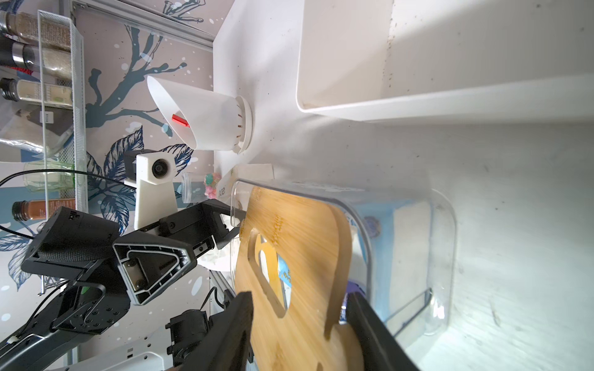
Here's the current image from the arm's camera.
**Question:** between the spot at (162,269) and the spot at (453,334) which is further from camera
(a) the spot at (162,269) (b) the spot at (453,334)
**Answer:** a

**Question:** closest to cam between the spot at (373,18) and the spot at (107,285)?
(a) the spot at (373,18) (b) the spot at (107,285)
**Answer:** a

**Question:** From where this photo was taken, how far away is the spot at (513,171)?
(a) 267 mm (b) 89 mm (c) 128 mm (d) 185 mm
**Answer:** c

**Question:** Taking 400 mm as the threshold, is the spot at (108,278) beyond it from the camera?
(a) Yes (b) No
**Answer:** b

